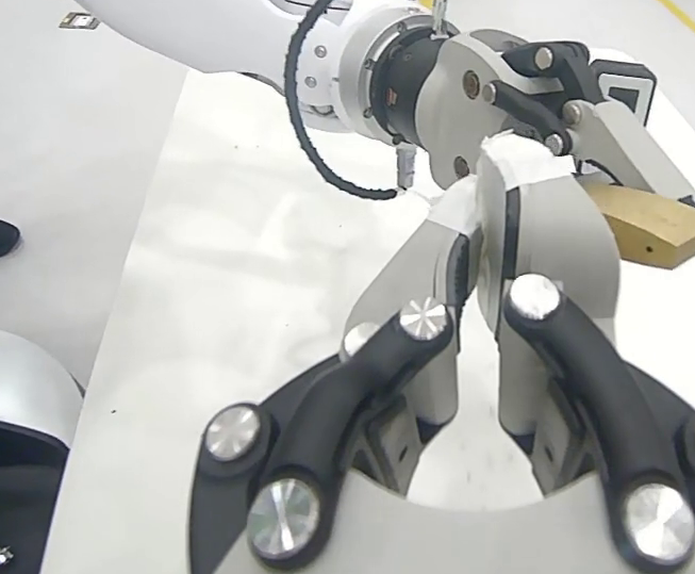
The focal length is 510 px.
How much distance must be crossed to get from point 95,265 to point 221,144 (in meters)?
1.020

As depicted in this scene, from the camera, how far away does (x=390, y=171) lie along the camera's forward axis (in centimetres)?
49.3

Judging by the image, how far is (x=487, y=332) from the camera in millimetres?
372

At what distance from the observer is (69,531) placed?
0.322 meters

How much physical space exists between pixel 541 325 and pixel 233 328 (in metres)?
0.328

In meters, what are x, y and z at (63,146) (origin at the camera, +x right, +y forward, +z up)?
(-0.868, 1.653, 0.429)

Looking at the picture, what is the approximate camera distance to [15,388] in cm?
77.4

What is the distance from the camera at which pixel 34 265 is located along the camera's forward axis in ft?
4.591

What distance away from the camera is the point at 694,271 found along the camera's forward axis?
0.402m

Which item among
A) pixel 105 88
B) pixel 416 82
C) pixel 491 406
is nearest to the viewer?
pixel 416 82

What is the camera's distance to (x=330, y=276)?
0.416 metres

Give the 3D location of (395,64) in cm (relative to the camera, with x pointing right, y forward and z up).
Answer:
(2.2, 23.7, 10.8)

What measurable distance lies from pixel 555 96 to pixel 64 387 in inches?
31.74

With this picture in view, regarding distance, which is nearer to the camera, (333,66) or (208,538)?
(208,538)

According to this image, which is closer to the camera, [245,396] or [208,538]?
[208,538]

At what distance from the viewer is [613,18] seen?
2422 mm

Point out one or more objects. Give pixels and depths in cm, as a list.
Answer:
- brass padlock (662, 235): 12.9 cm

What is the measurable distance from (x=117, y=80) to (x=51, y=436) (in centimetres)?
152.1
